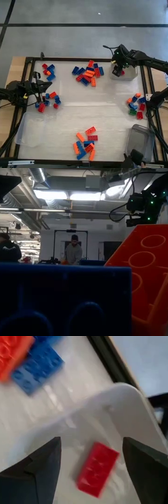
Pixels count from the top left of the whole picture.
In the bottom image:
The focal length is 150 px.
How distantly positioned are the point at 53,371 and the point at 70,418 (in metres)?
0.07

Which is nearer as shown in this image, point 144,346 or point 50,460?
point 50,460

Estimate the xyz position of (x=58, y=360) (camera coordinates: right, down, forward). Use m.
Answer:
(-0.033, -0.077, 0.192)

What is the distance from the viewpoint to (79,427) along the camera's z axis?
0.22m

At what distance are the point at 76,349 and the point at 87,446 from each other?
14.2 cm

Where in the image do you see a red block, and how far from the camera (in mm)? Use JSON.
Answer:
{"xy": [97, 469], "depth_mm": 204}

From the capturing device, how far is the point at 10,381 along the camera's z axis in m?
0.20

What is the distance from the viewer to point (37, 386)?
191mm

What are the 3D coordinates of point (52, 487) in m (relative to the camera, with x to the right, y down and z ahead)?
(-0.018, 0.038, 0.084)

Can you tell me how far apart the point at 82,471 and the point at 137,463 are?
0.14 m

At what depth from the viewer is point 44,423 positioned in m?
0.21

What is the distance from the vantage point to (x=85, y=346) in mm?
226

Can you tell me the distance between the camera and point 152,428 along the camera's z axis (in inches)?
6.29

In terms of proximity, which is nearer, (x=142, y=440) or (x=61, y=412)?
(x=142, y=440)

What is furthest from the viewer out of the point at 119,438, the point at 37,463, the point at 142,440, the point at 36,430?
the point at 119,438

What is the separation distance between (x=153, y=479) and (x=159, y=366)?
1432 millimetres

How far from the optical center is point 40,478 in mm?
65

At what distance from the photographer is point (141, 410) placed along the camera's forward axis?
0.16m
